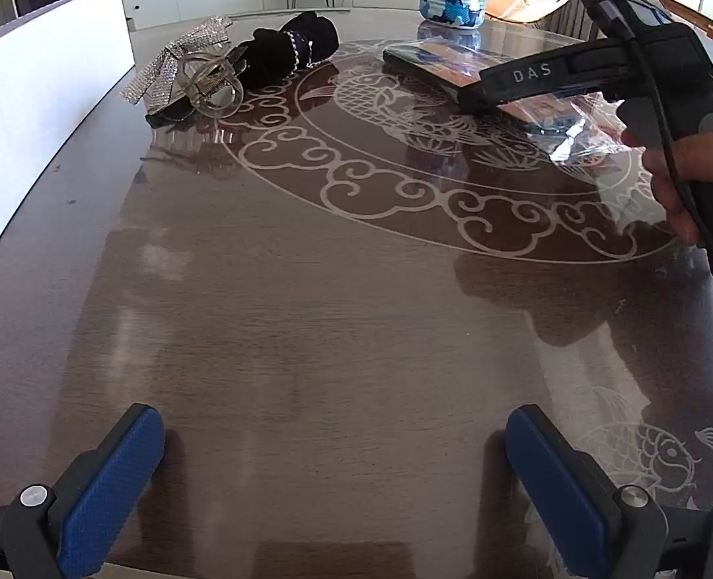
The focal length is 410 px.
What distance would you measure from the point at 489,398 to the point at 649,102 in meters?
0.155

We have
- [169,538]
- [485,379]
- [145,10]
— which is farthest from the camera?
[145,10]

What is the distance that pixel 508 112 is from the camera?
250 mm

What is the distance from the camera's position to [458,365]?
13.1 centimetres

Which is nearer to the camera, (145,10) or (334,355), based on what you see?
(334,355)

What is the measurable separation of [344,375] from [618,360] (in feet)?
0.347

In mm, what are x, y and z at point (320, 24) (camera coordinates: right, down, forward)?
(-26, -218, 284)

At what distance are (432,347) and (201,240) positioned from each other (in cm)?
10.5

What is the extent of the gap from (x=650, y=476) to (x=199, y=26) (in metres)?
0.338

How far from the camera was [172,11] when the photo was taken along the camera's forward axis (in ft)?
6.959

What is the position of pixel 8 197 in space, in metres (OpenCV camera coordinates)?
(-0.203, -0.055, 0.171)

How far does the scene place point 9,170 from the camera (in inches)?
6.63

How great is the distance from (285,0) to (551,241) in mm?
2804

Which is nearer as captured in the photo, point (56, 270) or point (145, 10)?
point (56, 270)

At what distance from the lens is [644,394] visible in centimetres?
12.3

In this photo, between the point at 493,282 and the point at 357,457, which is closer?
the point at 357,457

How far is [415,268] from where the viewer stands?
0.159 meters

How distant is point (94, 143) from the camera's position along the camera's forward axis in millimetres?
228

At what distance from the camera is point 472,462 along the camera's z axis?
110 mm

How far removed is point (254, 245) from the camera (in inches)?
6.45

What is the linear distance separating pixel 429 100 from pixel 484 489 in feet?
0.832

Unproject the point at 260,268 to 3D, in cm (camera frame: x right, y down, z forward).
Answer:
(-3.7, -0.8, 15.6)

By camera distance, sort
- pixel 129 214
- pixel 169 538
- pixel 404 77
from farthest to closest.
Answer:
1. pixel 404 77
2. pixel 129 214
3. pixel 169 538
